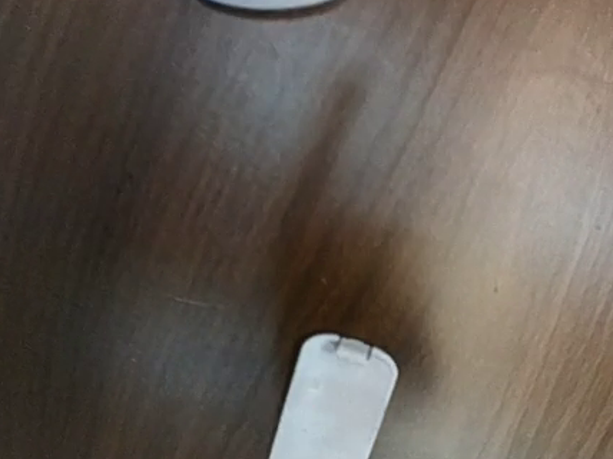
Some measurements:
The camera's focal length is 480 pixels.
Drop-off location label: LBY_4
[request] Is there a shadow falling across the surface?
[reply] Yes, a dark blurry one
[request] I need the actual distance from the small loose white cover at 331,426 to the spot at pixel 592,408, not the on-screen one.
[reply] 85 mm.
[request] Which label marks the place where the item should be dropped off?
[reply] LBY_4
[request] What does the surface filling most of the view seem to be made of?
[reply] It seems to be made of wood or a wood-grain laminate.
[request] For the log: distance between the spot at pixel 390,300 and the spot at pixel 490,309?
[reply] 29 mm.
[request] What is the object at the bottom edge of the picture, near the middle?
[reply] A white plastic cover with a clip
